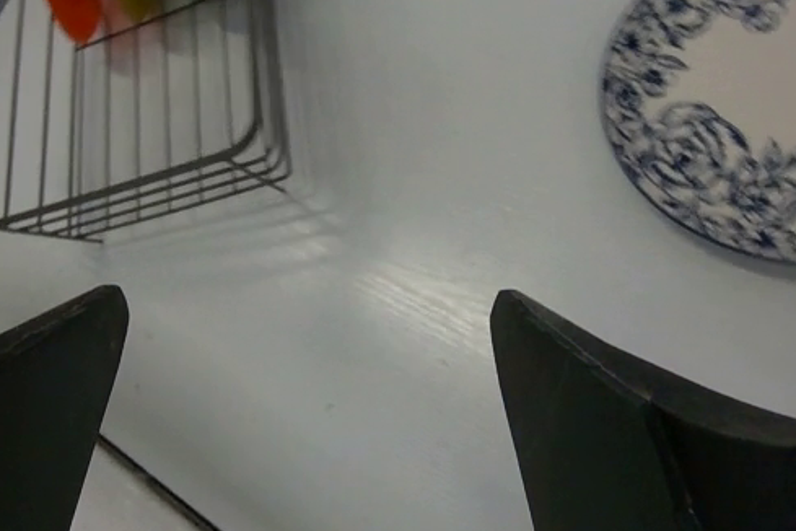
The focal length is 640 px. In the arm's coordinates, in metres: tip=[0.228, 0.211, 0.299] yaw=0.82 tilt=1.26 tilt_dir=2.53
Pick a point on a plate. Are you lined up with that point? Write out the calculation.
Plate: at (718, 72)
Spot straight below the gripper: (504, 402)
Gap right in the picture ≈ 0.149 m
Gap up in the picture ≈ 0.191 m
Picture right, in the arm's axes = (cos(yaw), sin(yaw)) = (cos(0.82), sin(0.82)) = (0.682, 0.731)
Picture up, in the arm's axes = (-sin(yaw), cos(yaw)) = (-0.731, 0.682)
Move = gap right × picture right + gap up × picture up = 0.149 × (0.682, 0.731) + 0.191 × (-0.731, 0.682) = (-0.038, 0.239) m
Target = tip + move = (0.228, 0.211) + (-0.038, 0.239) = (0.190, 0.450) m
Length of the move = √((-0.038)² + 0.239²) = 0.242 m
Lined up (within 0.02 m)? 0.242 ≥ 0.02, so no
